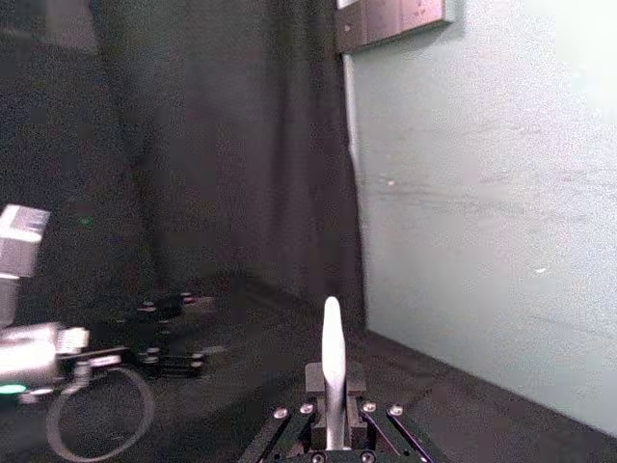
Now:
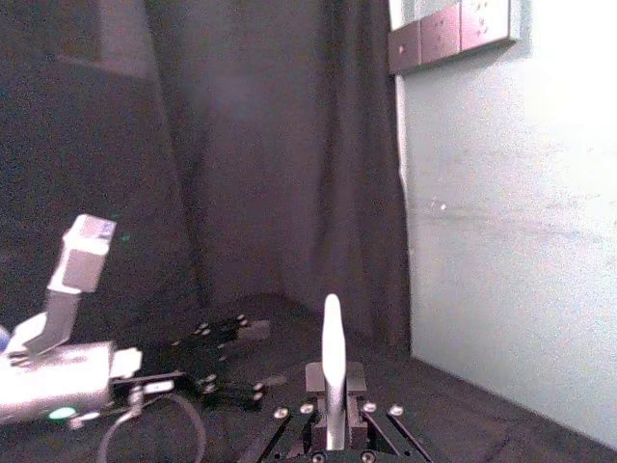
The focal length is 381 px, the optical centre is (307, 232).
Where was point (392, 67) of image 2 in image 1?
[339, 45]
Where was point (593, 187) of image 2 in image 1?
[519, 163]
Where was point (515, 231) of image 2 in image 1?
[454, 204]
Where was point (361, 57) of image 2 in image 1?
[309, 36]
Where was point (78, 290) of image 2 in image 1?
[16, 276]
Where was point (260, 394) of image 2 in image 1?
[200, 363]
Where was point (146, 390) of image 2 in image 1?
[93, 364]
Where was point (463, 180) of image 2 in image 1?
[408, 157]
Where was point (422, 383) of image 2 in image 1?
[361, 347]
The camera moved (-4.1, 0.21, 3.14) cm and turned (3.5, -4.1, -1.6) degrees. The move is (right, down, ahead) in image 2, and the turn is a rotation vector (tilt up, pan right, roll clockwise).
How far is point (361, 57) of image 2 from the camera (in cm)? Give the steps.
Same point in image 1: (309, 36)
Lens distortion: small
Corrected for the turn = (309, 36) rotated by (-3.5, 4.1, 1.6) degrees = (341, 64)
Disparity in x = 341 - 361 = -20 px
Pixels from centre = 341 - 307 = 34 px
Depth = (focal length * move right - pixels from centre * move ahead) / disparity = (381 * (-4.1) - 34 * 3.14) / (-20) = (-1562.1 - 106.76) / (-20) = -1668.86 / (-20) = 83.4 cm
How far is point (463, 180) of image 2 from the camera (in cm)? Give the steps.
Same point in image 1: (408, 157)
Lens distortion: small
Corrected for the turn = (408, 157) rotated by (-3.5, 4.1, 1.6) degrees = (438, 183)
Disparity in x = 438 - 463 = -25 px
Pixels from centre = 438 - 307 = 131 px
Depth = (focal length * move right - pixels from centre * move ahead) / disparity = (381 * (-4.1) - 131 * 3.14) / (-25) = (-1562.1 - 411.34) / (-25) = -1973.44 / (-25) = 78.9 cm
